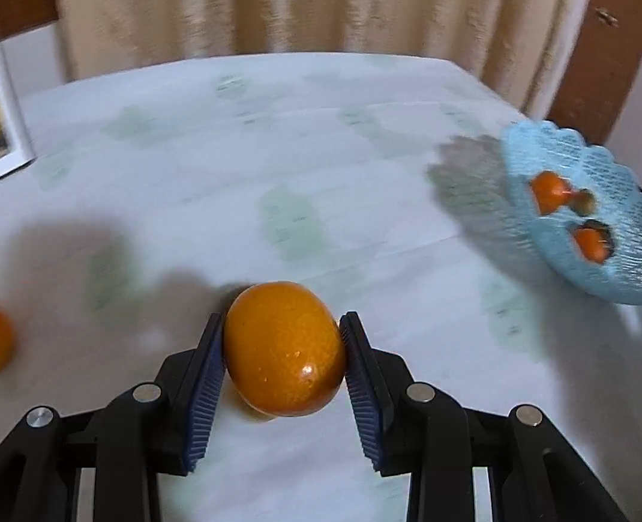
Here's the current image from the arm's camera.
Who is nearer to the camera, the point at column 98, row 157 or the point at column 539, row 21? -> Measured from the camera, the closer of the point at column 98, row 157 and the point at column 539, row 21 is the point at column 98, row 157.
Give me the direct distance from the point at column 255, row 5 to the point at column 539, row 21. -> The estimated distance from the point at column 539, row 21 to the point at column 255, row 5 is 726 mm.
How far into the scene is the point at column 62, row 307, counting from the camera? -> The point at column 62, row 307 has a depth from the camera of 183 mm.
